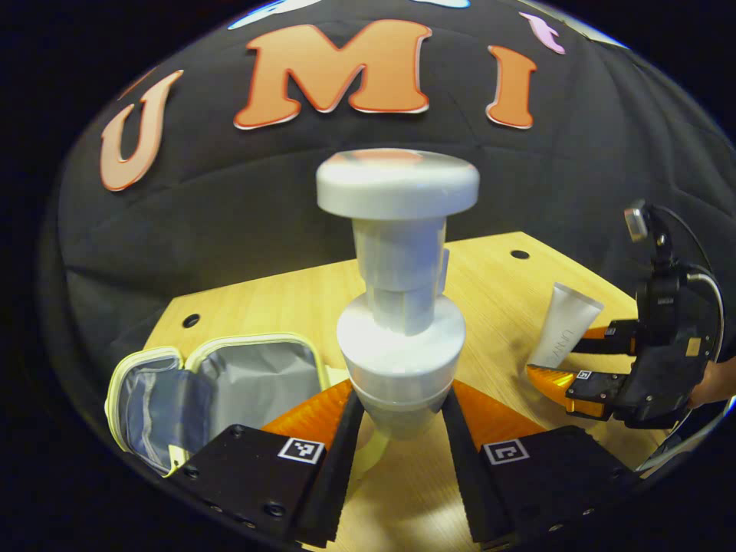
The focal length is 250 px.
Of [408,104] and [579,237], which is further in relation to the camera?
[579,237]

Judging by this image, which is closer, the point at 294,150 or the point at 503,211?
the point at 294,150

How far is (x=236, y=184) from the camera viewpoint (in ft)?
1.363

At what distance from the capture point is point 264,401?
29.5 cm

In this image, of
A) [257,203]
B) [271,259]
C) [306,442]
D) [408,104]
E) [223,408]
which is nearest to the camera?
[306,442]

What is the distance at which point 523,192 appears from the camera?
53.5cm

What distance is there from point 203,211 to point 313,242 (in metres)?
0.277

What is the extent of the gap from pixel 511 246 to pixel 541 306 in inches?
10.92

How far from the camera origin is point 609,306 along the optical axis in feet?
1.045

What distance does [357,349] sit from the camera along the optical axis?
0.272 ft

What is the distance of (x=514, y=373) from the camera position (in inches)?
10.60

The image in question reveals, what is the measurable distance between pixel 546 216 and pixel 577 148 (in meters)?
0.278

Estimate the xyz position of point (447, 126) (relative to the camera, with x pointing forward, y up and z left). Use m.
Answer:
(0.418, 0.369, -0.156)

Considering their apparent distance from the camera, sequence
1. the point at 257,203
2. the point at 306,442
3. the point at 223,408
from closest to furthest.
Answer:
the point at 306,442, the point at 223,408, the point at 257,203

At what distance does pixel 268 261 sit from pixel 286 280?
0.227ft

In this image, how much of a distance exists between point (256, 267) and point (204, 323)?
0.204 metres

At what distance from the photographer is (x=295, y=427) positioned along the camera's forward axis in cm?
8.4

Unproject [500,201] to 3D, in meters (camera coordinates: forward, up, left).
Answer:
(0.555, 0.231, -0.343)

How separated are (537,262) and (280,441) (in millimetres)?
641

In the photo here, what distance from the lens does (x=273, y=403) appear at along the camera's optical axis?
11.48 inches

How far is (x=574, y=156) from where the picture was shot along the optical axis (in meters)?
0.420

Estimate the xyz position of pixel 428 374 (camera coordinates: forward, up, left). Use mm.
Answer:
(76, -39, -20)

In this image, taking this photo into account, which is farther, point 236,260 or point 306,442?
point 236,260
